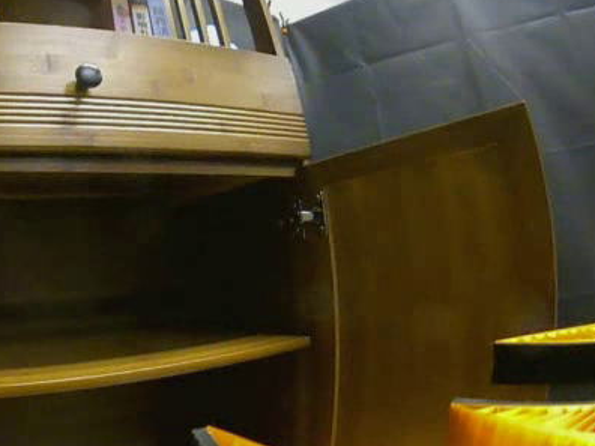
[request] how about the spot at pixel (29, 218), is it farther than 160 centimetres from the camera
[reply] no
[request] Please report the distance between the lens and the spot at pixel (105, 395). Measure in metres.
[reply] It's 0.758 metres away.
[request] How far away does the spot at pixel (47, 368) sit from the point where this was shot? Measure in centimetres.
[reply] It's roughly 40.6 centimetres from the lens.
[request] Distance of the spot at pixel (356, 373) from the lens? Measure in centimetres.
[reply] Close to 50.9 centimetres.
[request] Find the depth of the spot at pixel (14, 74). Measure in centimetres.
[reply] About 35.4 centimetres from the camera.
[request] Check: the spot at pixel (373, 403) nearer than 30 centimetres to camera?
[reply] no
